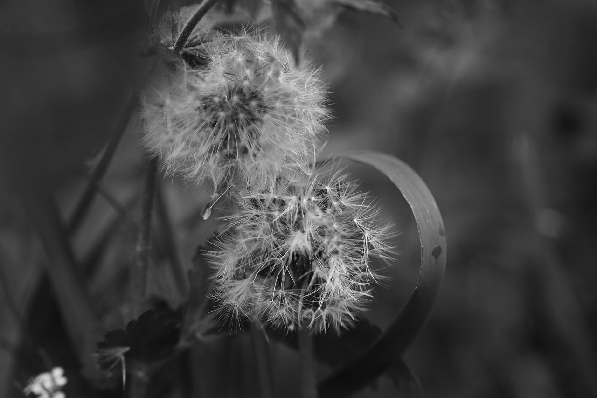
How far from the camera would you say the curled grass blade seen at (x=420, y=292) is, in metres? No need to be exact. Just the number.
0.17

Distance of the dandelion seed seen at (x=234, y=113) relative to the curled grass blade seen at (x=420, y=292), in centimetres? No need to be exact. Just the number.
6

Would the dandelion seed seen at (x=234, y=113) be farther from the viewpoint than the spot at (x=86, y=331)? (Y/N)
N.

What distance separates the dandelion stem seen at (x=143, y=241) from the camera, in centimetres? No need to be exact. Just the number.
17

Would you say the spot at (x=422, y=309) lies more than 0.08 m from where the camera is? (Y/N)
Y.

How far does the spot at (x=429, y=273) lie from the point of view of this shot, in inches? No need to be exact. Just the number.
7

